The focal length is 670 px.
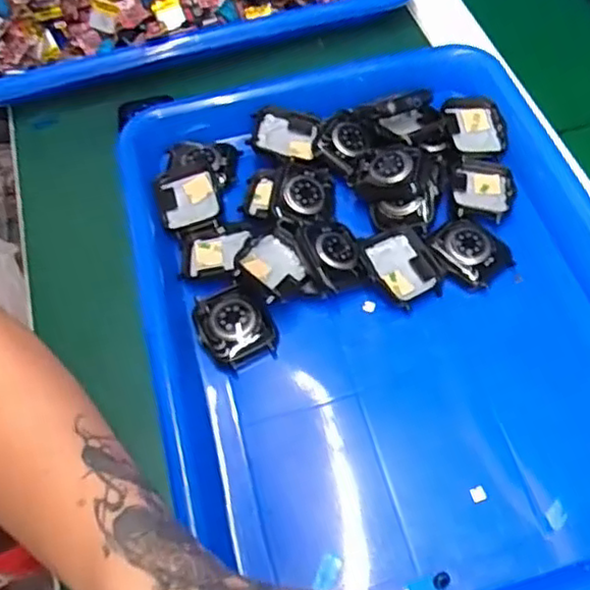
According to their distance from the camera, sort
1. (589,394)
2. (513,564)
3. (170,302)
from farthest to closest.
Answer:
(170,302), (589,394), (513,564)

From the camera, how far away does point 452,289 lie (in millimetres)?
368

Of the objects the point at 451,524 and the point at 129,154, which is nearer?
the point at 451,524

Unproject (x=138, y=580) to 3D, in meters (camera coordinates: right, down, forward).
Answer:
(-0.049, 0.090, 0.218)

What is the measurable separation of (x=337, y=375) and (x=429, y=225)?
104 millimetres

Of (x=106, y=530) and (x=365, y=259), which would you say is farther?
(x=365, y=259)

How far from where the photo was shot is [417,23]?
19.39 inches

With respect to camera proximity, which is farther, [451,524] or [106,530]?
[451,524]

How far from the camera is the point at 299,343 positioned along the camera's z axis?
35.8 centimetres

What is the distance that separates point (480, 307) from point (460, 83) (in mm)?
162

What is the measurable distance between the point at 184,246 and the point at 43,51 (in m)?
0.194

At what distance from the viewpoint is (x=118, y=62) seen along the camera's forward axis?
44.4 centimetres

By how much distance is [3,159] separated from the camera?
1398mm

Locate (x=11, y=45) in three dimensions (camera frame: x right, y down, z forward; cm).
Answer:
(-19.4, -17.2, 46.0)

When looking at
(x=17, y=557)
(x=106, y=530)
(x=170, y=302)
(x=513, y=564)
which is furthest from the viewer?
(x=17, y=557)

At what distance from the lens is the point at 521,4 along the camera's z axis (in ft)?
2.658

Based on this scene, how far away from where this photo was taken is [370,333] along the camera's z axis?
14.04 inches

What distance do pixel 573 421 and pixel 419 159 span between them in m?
0.163

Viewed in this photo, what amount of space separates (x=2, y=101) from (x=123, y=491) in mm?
318

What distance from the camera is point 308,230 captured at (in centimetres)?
37.2

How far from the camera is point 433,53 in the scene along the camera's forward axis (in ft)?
1.410

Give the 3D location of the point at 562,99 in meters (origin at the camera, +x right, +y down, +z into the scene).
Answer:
(0.371, -0.271, 0.908)

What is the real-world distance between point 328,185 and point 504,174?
106 millimetres
